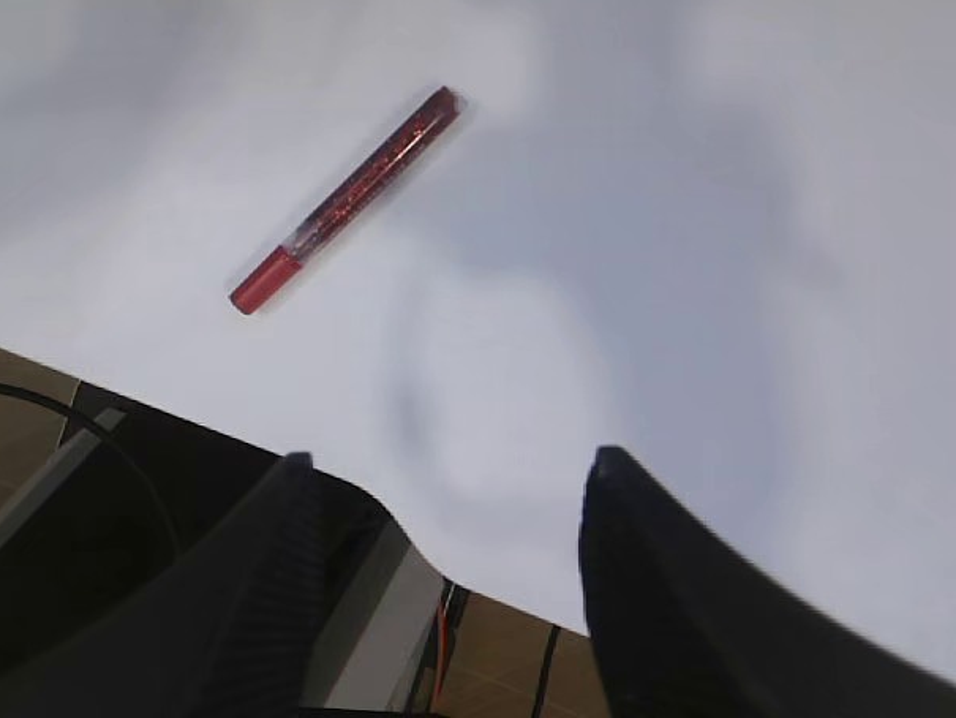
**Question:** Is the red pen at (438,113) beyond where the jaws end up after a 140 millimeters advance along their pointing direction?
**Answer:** Yes

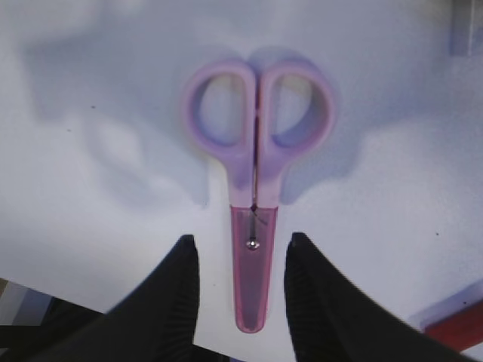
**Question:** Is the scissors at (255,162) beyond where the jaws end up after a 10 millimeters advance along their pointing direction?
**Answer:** Yes

